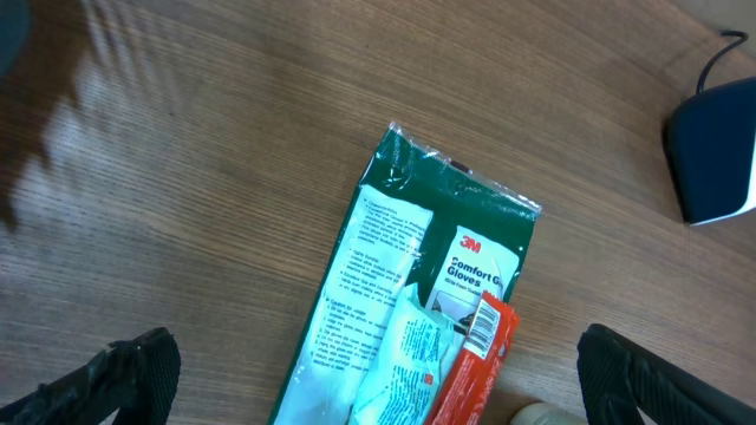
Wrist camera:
Does the red tube pack lie closer than 10 cm to the tips of the claw? Format: JSON
=> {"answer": false}
